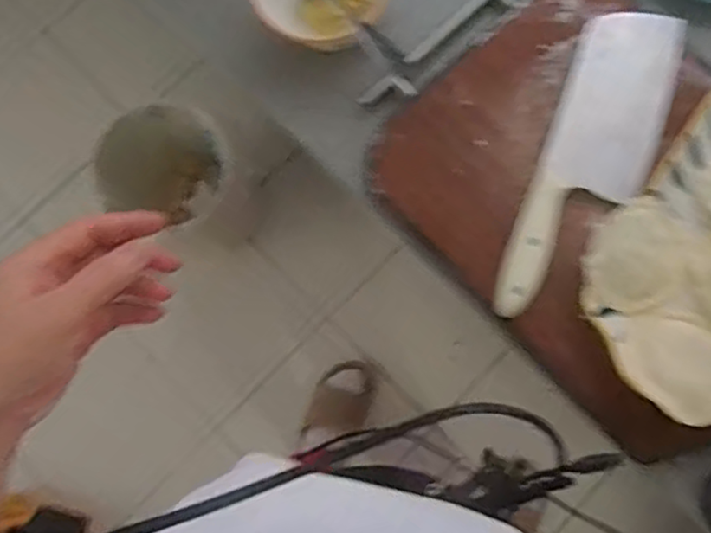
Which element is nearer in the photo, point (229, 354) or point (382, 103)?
point (382, 103)

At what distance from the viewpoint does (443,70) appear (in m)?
0.594

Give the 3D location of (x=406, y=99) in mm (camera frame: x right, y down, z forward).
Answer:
(47, -151, 599)

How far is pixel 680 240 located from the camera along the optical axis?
19.95 inches

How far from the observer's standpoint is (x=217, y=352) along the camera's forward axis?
1.327m

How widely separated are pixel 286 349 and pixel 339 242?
0.767ft

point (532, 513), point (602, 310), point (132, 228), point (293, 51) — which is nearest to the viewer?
point (132, 228)

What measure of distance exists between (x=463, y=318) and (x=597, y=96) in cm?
83.3

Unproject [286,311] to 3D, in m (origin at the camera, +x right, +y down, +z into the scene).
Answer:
(-0.131, 0.087, 1.358)

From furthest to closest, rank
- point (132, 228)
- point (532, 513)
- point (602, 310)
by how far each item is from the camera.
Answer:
point (532, 513), point (602, 310), point (132, 228)

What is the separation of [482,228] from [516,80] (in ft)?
0.449

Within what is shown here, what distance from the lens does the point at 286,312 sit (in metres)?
1.357

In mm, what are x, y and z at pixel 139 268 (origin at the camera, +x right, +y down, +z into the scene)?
(-118, 1, 397)

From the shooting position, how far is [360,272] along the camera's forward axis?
1.363m

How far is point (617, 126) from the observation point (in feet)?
1.771

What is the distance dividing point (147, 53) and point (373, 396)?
3.676ft

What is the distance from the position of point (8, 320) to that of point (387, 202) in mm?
314

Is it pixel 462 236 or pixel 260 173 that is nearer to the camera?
pixel 462 236

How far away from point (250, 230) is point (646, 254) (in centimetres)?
92.2

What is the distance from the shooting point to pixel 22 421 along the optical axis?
38.5 centimetres

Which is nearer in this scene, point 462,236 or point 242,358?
point 462,236

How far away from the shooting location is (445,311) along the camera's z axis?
1.364m

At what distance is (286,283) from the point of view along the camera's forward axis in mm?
1354
